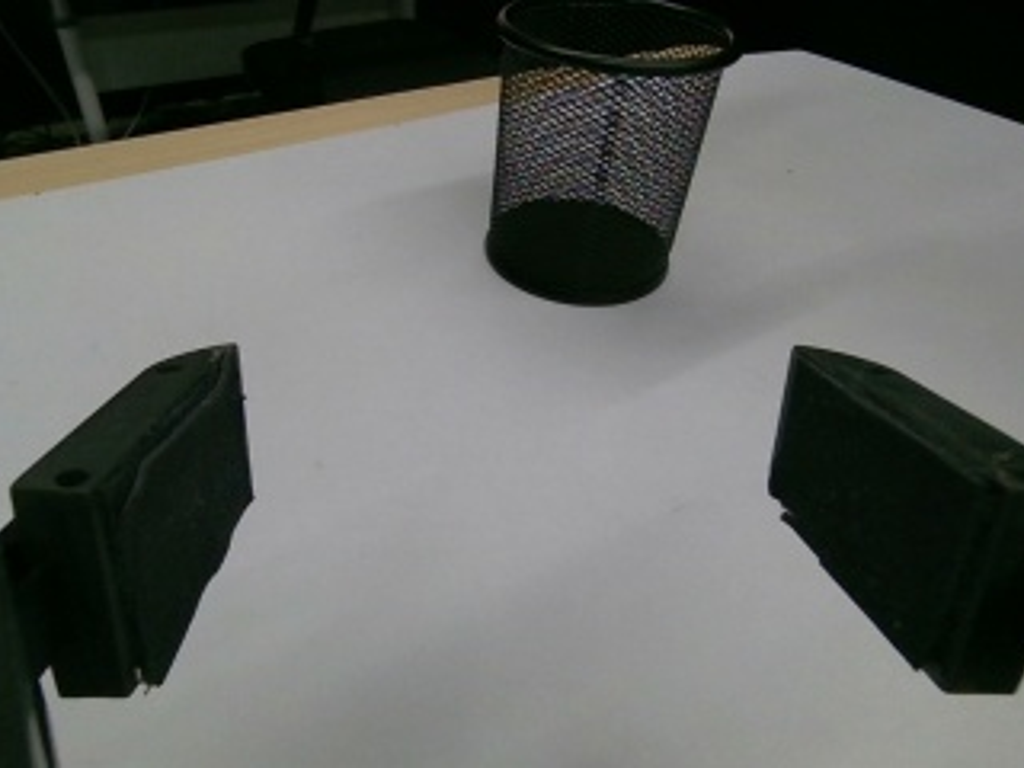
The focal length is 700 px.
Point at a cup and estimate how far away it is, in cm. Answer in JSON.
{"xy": [609, 62], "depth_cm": 22.7}
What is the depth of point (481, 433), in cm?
23.4
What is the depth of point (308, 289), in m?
0.290
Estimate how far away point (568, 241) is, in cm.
27.6
